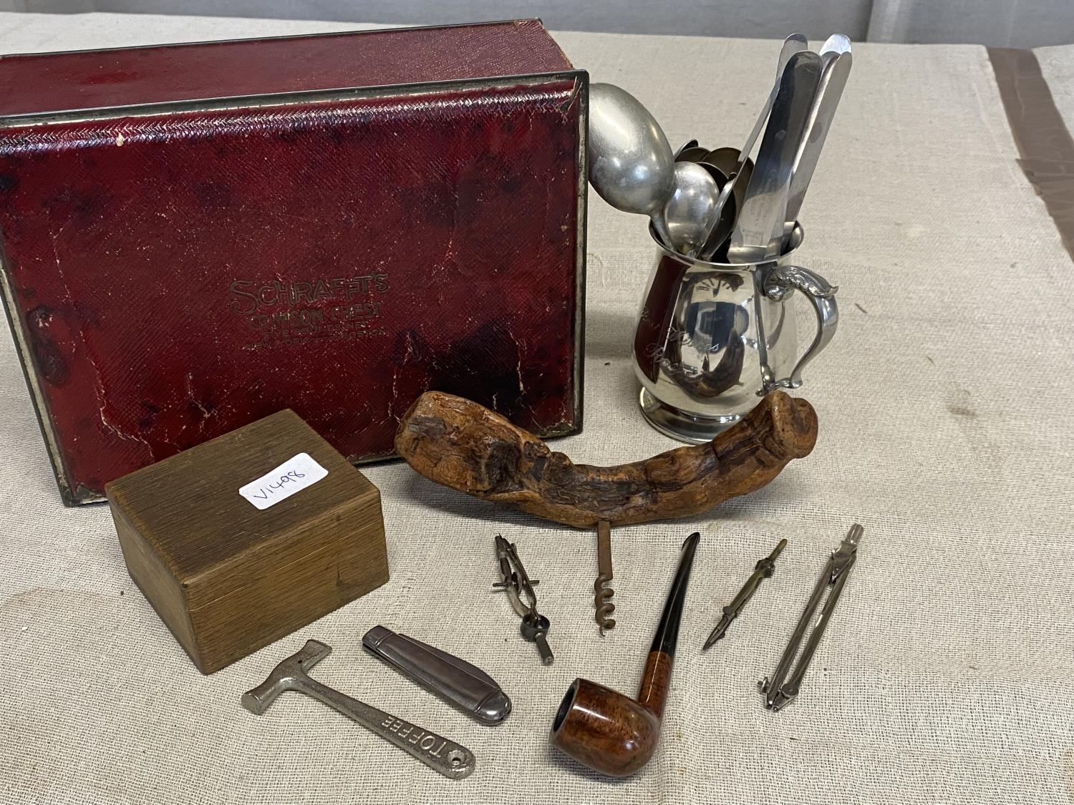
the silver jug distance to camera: 94.7 centimeters
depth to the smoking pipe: 77.5 centimeters
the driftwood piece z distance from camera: 92.7 centimeters
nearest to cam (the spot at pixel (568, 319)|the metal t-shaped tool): The metal t-shaped tool
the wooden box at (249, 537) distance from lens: 83.4 centimeters
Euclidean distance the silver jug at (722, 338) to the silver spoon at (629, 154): 11.8 centimeters
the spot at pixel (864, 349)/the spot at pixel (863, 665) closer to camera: The spot at pixel (863, 665)
